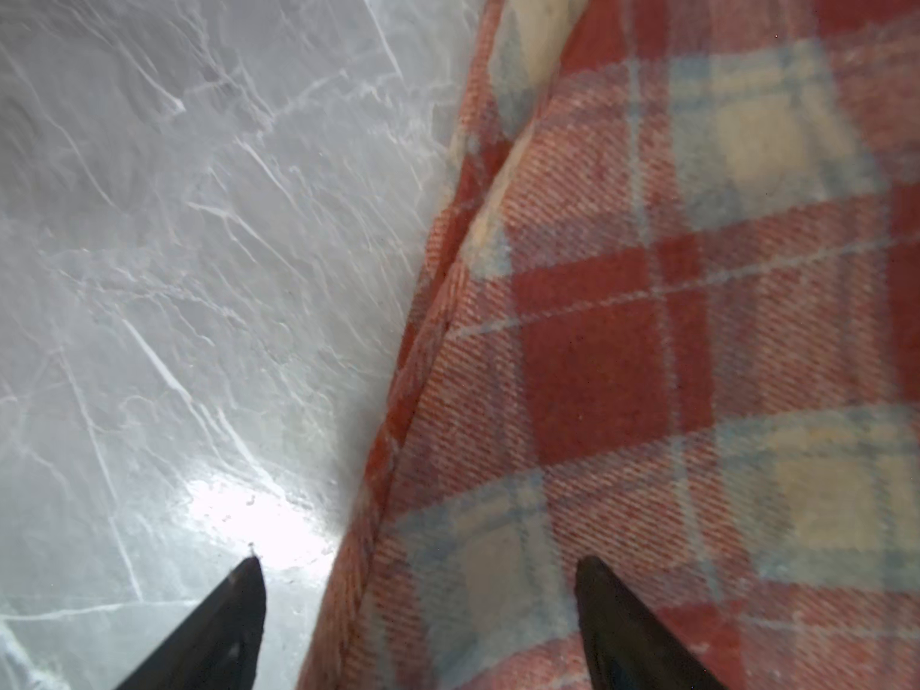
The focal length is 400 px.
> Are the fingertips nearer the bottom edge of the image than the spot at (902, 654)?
No.
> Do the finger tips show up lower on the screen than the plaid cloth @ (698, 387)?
Yes.
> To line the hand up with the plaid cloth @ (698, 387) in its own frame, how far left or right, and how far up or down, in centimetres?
Right 7.9 centimetres, up 2.8 centimetres.
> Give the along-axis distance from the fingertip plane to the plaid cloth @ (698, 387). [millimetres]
About 32 millimetres.
